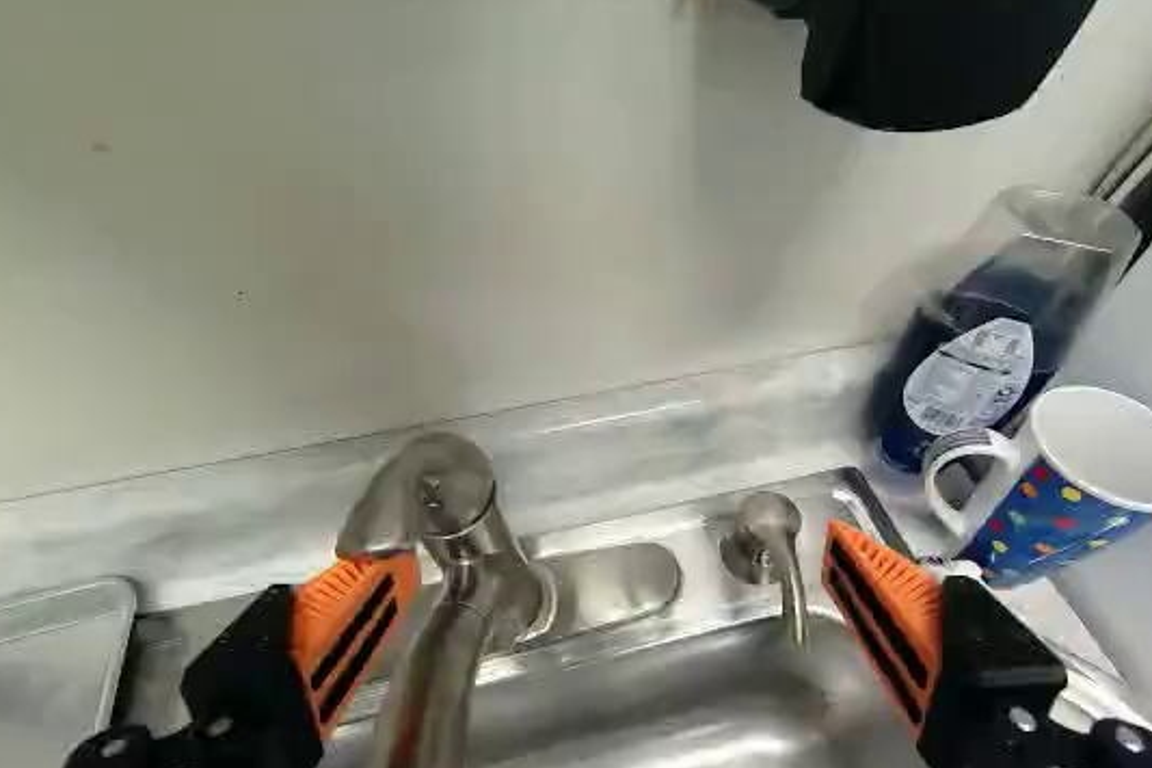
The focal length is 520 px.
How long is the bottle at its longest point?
Approximately 209 millimetres.
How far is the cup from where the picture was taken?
I'd estimate 289 millimetres.
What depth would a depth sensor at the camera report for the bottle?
It's 306 millimetres away.
